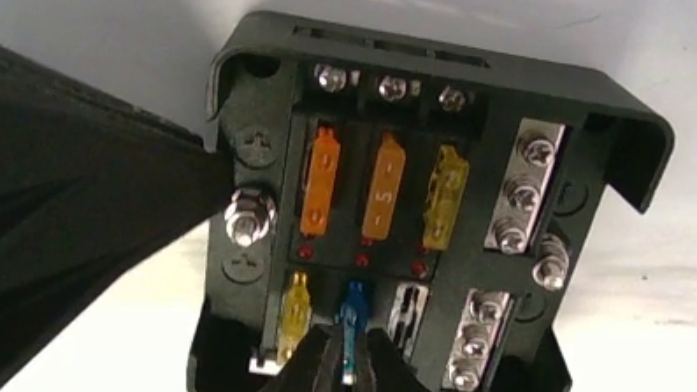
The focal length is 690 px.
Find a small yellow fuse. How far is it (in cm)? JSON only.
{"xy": [450, 174], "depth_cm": 14.2}
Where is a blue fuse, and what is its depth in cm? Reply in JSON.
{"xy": [357, 306], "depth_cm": 15.9}
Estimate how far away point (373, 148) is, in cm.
14.3
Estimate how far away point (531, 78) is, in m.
0.140
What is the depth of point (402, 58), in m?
0.135
